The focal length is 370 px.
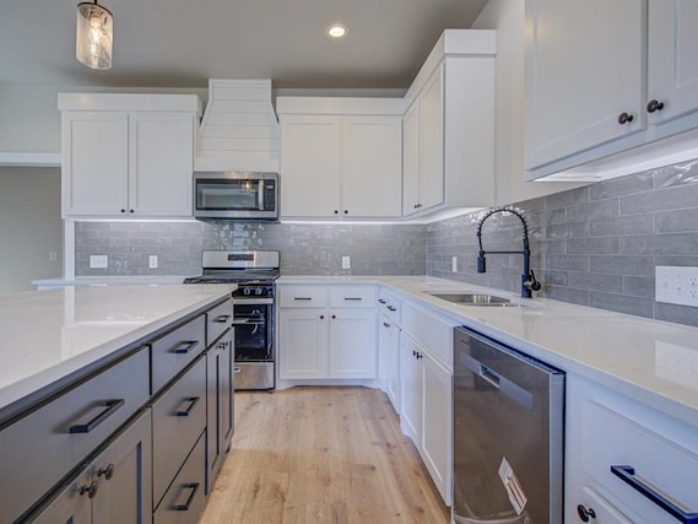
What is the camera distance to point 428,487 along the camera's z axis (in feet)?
6.03

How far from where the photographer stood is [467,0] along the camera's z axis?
2387 millimetres

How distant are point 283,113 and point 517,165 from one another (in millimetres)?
2022

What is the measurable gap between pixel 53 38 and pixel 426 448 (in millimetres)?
3785

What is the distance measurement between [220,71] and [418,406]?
3.14 m

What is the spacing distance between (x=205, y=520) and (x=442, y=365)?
1205mm

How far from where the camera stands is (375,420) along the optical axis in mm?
2544

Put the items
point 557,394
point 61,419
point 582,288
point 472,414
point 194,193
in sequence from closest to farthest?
point 61,419 < point 557,394 < point 472,414 < point 582,288 < point 194,193

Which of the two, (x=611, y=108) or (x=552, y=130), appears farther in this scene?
(x=552, y=130)

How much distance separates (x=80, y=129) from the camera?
309cm

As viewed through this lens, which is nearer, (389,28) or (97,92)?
(389,28)

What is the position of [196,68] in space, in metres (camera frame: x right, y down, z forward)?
(-1.33, -1.69, 3.18)

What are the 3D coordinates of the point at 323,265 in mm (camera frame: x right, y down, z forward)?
(-258, 36, 3615)

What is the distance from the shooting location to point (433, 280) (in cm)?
321

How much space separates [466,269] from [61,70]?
382 centimetres

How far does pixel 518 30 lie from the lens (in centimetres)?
207

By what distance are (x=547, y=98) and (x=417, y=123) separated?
160 cm

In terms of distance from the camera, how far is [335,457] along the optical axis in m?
2.07

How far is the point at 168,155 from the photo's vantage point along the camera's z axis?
125 inches

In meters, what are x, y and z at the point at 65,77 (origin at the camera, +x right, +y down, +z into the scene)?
(-2.60, -1.68, 3.28)

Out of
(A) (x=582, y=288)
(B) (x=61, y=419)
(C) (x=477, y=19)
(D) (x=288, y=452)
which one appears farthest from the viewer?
(C) (x=477, y=19)

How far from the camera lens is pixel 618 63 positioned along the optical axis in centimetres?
106

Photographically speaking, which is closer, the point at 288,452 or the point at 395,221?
the point at 288,452
